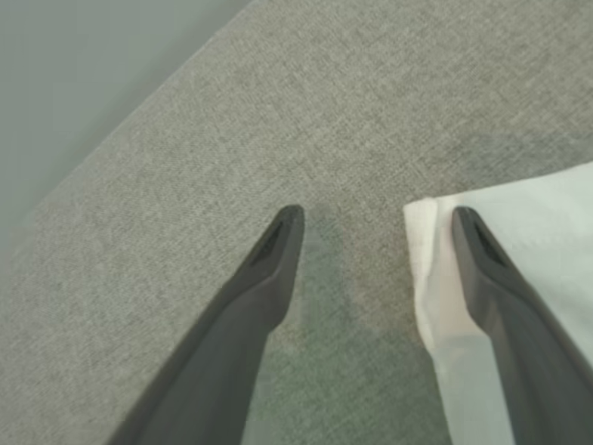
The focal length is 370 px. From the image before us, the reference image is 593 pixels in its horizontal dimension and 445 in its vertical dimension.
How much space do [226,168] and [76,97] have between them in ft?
1.382

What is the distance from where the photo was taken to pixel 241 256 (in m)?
0.125

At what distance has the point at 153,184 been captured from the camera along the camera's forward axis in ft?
0.487

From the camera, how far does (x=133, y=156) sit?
0.158 meters

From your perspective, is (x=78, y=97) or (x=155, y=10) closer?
(x=155, y=10)

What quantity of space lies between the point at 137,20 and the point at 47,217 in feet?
1.086

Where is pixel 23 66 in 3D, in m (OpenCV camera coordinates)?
(-0.272, -0.157, 0.404)

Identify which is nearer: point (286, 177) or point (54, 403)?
point (286, 177)

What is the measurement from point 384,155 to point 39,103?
47.2 centimetres

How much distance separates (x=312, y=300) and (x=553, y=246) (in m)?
0.068

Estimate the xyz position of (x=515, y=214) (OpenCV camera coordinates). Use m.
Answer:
(0.057, -0.002, 0.089)

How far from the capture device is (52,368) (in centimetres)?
15.6

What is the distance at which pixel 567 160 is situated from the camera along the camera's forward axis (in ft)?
0.277

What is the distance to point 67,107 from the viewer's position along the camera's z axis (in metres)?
0.470

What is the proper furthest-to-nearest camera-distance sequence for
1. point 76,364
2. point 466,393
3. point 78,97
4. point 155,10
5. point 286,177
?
point 78,97 > point 155,10 > point 76,364 > point 286,177 > point 466,393

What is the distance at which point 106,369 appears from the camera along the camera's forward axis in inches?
5.66

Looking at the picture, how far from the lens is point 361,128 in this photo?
112 mm

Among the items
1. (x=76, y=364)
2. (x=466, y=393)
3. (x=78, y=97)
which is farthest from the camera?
(x=78, y=97)

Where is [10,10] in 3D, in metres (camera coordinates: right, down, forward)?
(-0.253, -0.189, 0.353)

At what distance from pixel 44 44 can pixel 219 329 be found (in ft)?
1.457

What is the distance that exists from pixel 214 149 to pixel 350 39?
0.061 metres

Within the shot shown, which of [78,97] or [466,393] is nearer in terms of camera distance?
[466,393]

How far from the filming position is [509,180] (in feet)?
0.297
